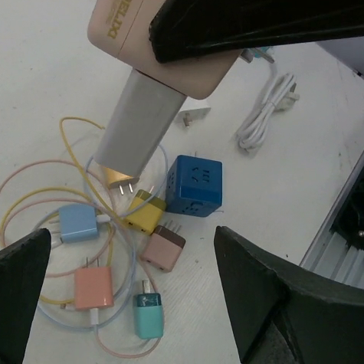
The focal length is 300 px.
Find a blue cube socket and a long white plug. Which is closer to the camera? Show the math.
Blue cube socket: pixel (194, 185), depth ~ 36.1 cm
Long white plug: pixel (135, 122), depth ~ 14.3 cm
Comparison: 14.3 < 36.1
Answer: long white plug
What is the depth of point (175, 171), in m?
0.373
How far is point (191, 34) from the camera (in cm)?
10.3
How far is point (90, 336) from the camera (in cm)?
33.3
